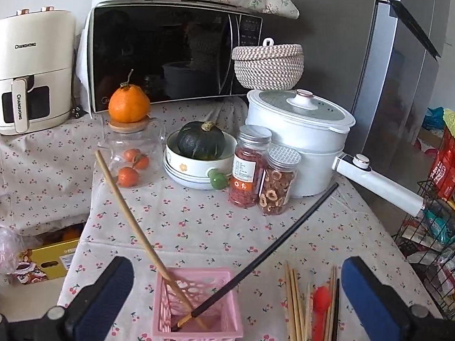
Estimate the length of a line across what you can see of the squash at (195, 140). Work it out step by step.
Actual size: about 9.8 cm
Opposite edges: (176, 140), (225, 140)
Size in pixels = 225 - 176 = 49 px
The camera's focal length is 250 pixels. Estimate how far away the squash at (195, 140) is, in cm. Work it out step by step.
Depth = focal length * actual size / size in pixels = 250 * 9.8 / 49 = 50.0 cm
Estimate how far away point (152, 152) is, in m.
0.511
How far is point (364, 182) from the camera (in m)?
0.448
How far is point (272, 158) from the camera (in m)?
0.409
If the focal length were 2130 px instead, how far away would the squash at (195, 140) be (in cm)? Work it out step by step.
Depth = focal length * actual size / size in pixels = 2130 * 9.8 / 49 = 426.0 cm
